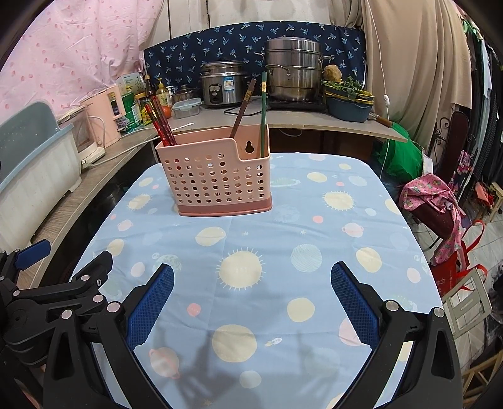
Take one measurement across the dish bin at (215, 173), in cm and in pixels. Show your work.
Actual span ≈ 16.0 cm
Edges: (211, 129), (220, 216)
Span in the image = √((220 - 211)² + (216 - 129)²) = 87 px
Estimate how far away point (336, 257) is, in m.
0.269
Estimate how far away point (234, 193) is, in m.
0.332
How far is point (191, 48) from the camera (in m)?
0.860
